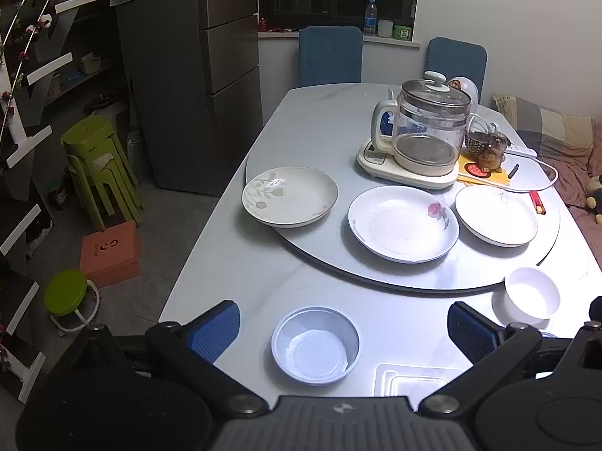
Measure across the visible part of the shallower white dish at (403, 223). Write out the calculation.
True span ≈ 19.9 cm
Edges: (348, 217), (458, 231)
Span in the image = √((458 − 348)² + (231 − 217)²) = 111 px
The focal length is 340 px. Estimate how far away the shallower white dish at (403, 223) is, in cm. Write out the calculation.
Distance from the camera = focal length × true span ÷ span in the image = 340 × 19.9 ÷ 111 = 61.0 cm
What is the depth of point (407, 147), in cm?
68.3
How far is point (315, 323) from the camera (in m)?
0.481
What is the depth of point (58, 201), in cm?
155.6
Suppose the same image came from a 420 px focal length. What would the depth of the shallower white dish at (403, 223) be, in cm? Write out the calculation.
Distance from the camera = focal length × true span ÷ span in the image = 420 × 19.9 ÷ 111 = 75.3 cm
